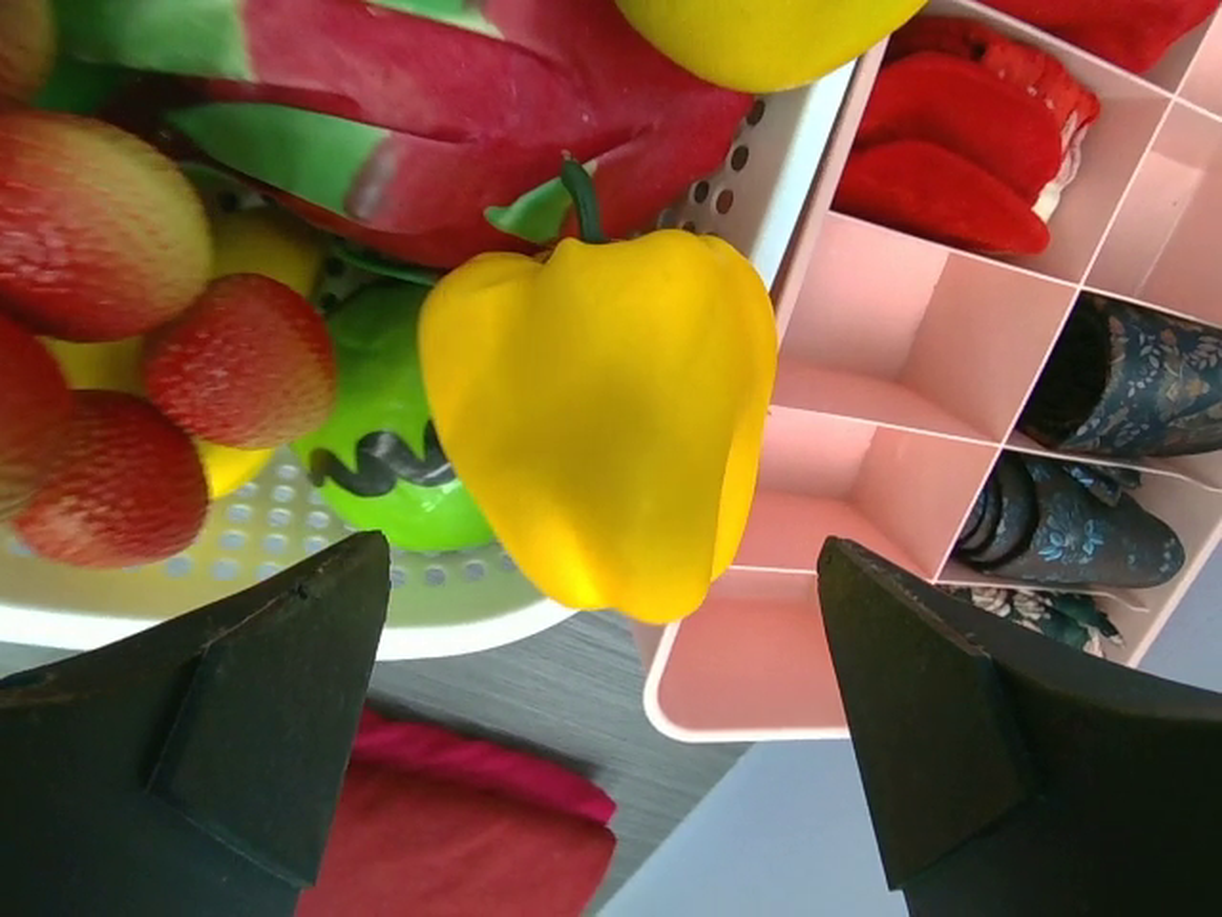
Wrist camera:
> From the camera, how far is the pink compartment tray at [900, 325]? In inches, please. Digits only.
12.2
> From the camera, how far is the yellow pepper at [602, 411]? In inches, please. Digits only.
5.4
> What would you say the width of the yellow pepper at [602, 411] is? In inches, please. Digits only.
2.8
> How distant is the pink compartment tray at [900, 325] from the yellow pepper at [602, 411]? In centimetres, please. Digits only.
21.7
